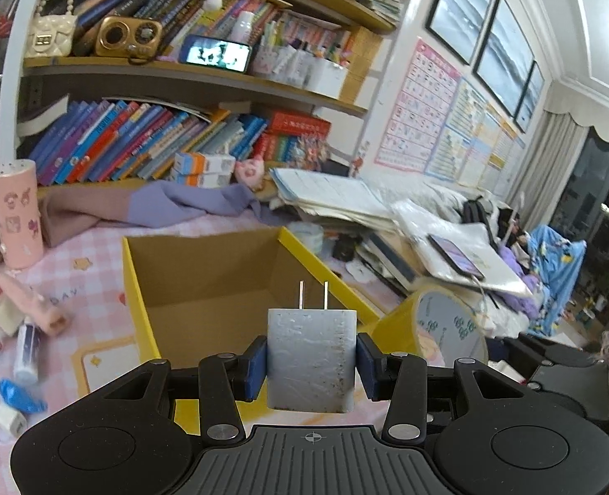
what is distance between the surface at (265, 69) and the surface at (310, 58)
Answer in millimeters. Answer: 120 mm
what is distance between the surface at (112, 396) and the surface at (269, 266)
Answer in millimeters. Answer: 434 mm
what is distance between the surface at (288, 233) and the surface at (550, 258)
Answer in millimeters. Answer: 2940 mm
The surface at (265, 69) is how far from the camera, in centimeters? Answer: 64.7 cm
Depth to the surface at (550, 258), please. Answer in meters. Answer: 2.244 m
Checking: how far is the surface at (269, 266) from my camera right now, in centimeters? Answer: 50.1 cm
